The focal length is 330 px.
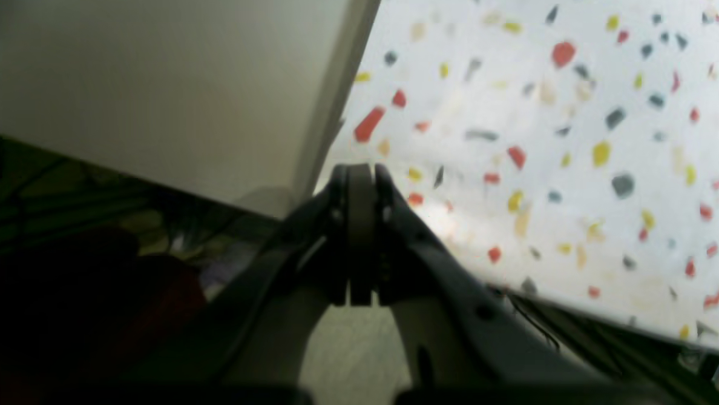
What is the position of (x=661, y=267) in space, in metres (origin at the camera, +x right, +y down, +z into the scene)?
(0.180, 0.039, 0.195)

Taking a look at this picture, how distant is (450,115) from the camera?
178 mm

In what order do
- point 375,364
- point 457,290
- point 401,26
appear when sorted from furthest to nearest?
1. point 375,364
2. point 401,26
3. point 457,290

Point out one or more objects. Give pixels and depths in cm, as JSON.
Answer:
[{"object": "table", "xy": [569, 135], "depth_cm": 18.4}]

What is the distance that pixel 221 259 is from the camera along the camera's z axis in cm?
86.2

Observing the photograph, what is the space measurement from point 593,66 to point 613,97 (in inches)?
0.83

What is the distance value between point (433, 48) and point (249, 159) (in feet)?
0.371

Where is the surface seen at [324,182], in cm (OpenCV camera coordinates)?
(-1.9, -1.1, 17.3)

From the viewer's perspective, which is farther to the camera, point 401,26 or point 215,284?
point 215,284

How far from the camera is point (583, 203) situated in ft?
0.622

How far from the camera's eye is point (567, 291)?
0.608 ft

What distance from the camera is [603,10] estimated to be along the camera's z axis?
175 mm

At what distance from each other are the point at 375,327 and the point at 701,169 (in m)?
0.936

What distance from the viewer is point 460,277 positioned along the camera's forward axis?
0.073 m

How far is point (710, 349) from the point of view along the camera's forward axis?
19.4 cm

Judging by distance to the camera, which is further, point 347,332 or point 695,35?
point 347,332

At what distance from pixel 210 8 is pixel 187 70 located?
3.3cm

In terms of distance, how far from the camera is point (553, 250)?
0.188m
